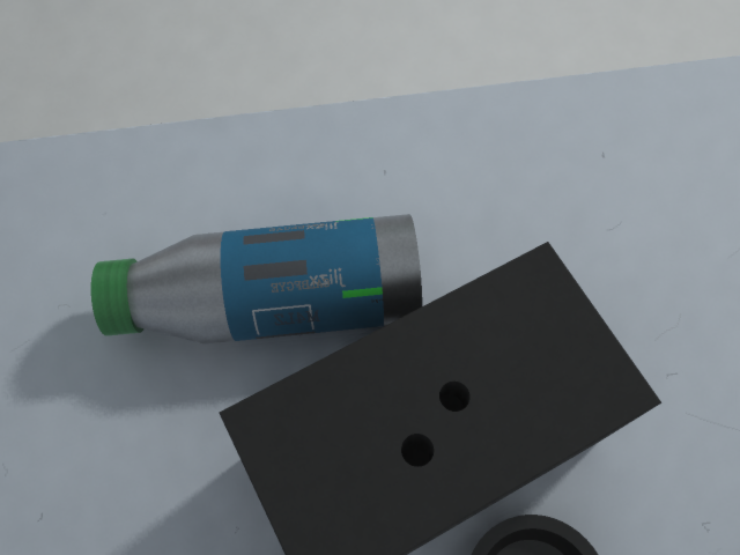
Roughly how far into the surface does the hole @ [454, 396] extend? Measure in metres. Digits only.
0.018

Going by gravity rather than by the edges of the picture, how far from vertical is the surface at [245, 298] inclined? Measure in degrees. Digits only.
53

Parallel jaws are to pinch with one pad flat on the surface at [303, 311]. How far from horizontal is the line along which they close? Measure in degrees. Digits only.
33

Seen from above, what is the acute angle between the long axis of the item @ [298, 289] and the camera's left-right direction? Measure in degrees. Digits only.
6

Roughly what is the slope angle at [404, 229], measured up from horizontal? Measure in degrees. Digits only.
22

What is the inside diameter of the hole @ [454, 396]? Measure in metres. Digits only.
0.010

